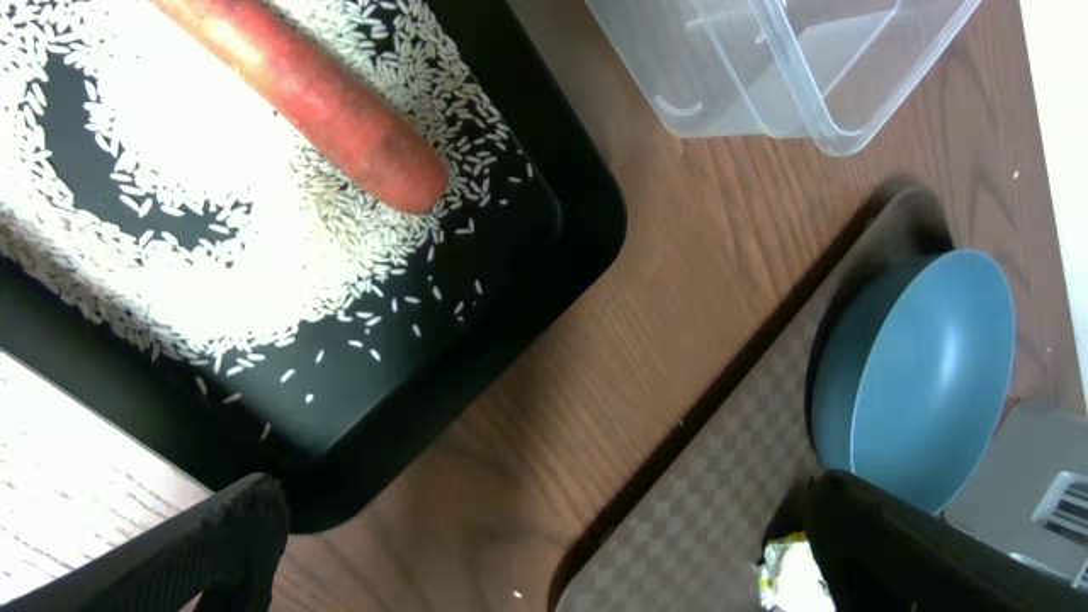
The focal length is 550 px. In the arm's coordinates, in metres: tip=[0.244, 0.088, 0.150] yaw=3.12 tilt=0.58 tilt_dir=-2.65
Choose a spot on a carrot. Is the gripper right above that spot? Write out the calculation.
Carrot: pixel (361, 135)
Spot straight below the gripper: (358, 324)
Gap right in the image: about -0.002 m
Gap up in the image: about 0.073 m
Image right, in the arm's axes = (cos(yaw), sin(yaw)) = (cos(3.12), sin(3.12)) = (-1.000, 0.022)
Image up, in the arm's axes = (-sin(yaw), cos(yaw)) = (-0.022, -1.000)
Move = gap right * image right + gap up * image up = -0.002 * (-1.000, 0.022) + 0.073 * (-0.022, -1.000) = (0.000, -0.073) m
New position = tip + move = (0.244, 0.088) + (0.000, -0.073) = (0.244, 0.015) m
Distance to move = sqrt(0.000^2 + (-0.073)^2) = 0.073 m
Lined up (within 0.02 m)? 0.073 >= 0.02, so no
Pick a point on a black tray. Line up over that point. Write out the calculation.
Black tray: pixel (337, 456)
Spot straight below the gripper: (358, 324)
Gap right in the image: about -0.012 m
Gap up in the image: about -0.054 m
Image right, in the arm's axes = (cos(yaw), sin(yaw)) = (cos(3.12), sin(3.12)) = (-1.000, 0.022)
Image up, in the arm's axes = (-sin(yaw), cos(yaw)) = (-0.022, -1.000)
Move = gap right * image right + gap up * image up = -0.012 * (-1.000, 0.022) + (-0.054) * (-0.022, -1.000) = (0.013, 0.054) m
New position = tip + move = (0.244, 0.088) + (0.013, 0.054) = (0.257, 0.142) m
Distance to move = sqrt(0.013^2 + 0.054^2) = 0.056 m
Already lined up (within 0.02 m)? 0.056 >= 0.02, so no
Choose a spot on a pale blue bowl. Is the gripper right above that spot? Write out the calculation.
Pale blue bowl: pixel (915, 359)
Spot straight below the gripper: (358, 324)
Gap right in the image: about 0.413 m
Gap up in the image: about -0.065 m
Image right, in the arm's axes = (cos(yaw), sin(yaw)) = (cos(3.12), sin(3.12)) = (-1.000, 0.022)
Image up, in the arm's axes = (-sin(yaw), cos(yaw)) = (-0.022, -1.000)
Move = gap right * image right + gap up * image up = 0.413 * (-1.000, 0.022) + (-0.065) * (-0.022, -1.000) = (-0.412, 0.074) m
New position = tip + move = (0.244, 0.088) + (-0.412, 0.074) = (-0.168, 0.162) m
Distance to move = sqrt((-0.412)^2 + 0.074^2) = 0.419 m
Lined up (within 0.02 m)? 0.419 >= 0.02, so no
